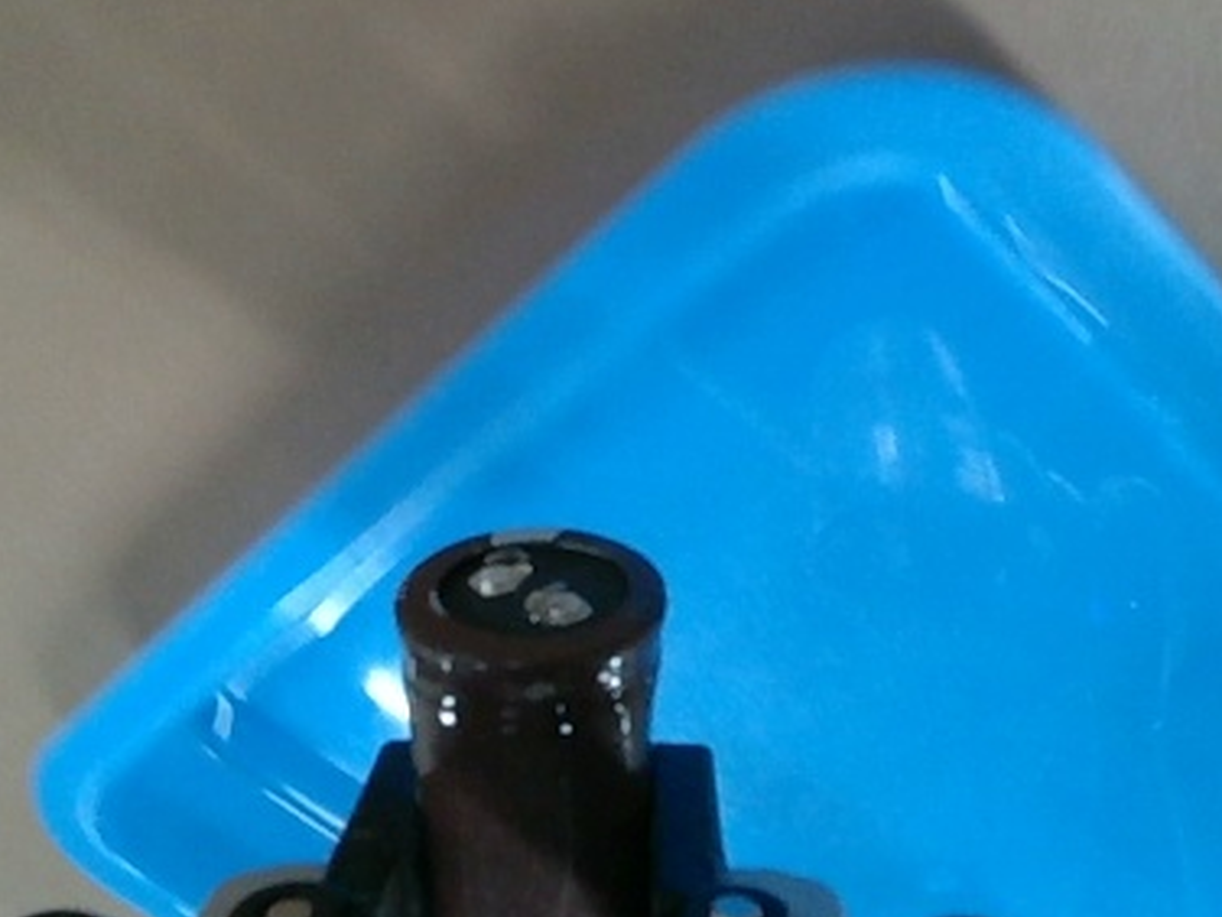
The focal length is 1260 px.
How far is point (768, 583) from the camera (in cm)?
23.5
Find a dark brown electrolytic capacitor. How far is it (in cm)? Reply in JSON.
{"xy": [537, 811], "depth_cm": 12.9}
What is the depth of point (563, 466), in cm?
22.8
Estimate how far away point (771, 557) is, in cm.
23.2
